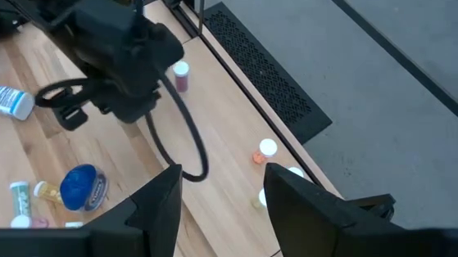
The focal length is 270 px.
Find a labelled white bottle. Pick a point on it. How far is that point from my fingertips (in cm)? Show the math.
Where the fingertips would meet: pixel (223, 175), depth ≈ 10.9 cm
Labelled white bottle: pixel (7, 100), depth ≈ 48.4 cm
Forward = object depth − fingertip depth = 48.4 − 10.9 = 37.5 cm
Right of the fingertips ≈ -36.1 cm
Down from the fingertips ≈ -7.4 cm
Total distance = √(forward² + right² + down²) = √(37.5² + (-36.1)² + (-7.4)²) = 52.6 cm
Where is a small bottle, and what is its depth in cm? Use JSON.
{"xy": [267, 149], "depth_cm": 40.1}
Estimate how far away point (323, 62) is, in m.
1.616
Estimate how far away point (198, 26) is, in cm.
56.0
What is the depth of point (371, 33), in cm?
171.3
